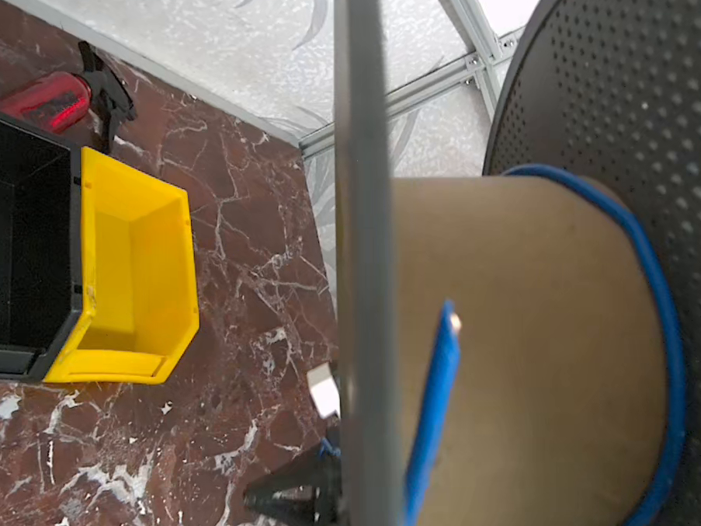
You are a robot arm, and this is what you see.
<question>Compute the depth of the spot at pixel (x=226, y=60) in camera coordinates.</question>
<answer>77.2 cm</answer>
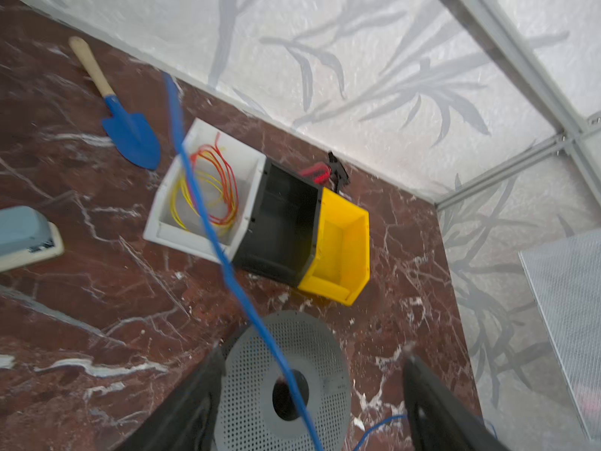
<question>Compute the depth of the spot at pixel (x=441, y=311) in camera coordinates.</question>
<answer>66.9 cm</answer>
